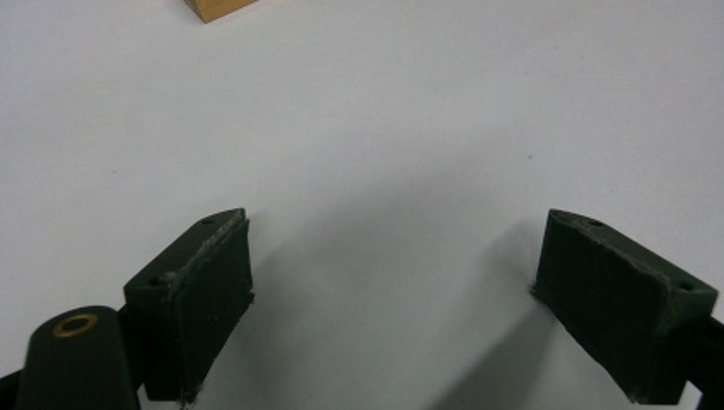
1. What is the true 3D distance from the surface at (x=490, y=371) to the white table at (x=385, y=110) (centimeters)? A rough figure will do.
11 cm
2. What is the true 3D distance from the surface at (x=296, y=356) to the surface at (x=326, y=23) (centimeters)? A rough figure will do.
16 cm
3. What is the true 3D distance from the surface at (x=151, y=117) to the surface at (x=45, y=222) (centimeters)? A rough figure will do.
6 cm
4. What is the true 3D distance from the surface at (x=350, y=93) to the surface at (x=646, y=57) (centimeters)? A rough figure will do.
15 cm
